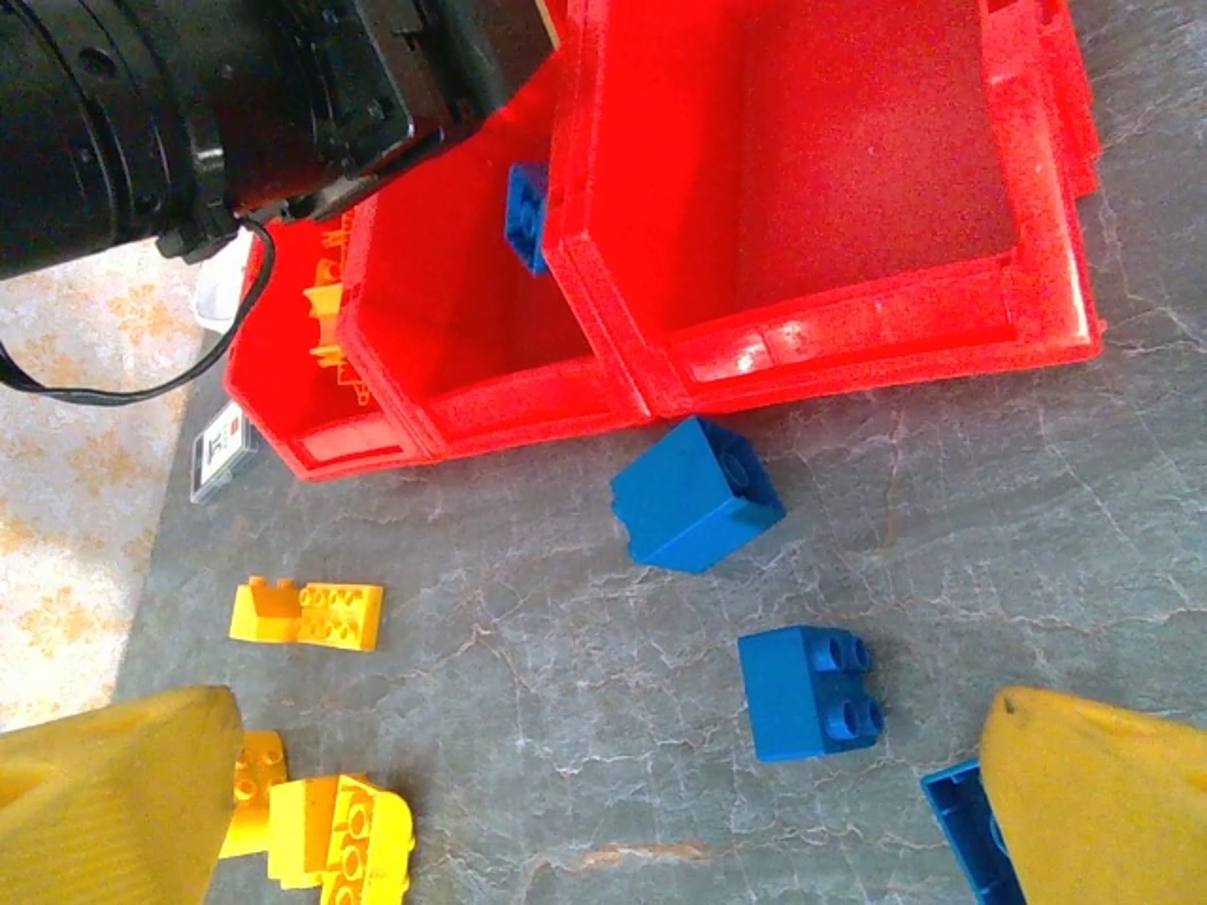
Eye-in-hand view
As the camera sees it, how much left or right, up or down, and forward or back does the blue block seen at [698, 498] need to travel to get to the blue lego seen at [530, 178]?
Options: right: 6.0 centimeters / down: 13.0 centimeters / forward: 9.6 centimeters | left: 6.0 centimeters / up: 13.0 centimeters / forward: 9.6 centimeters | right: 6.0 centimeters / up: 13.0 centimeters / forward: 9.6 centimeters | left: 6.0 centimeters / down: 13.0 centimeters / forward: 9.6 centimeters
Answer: left: 6.0 centimeters / up: 13.0 centimeters / forward: 9.6 centimeters
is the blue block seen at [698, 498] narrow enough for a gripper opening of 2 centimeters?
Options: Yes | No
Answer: No
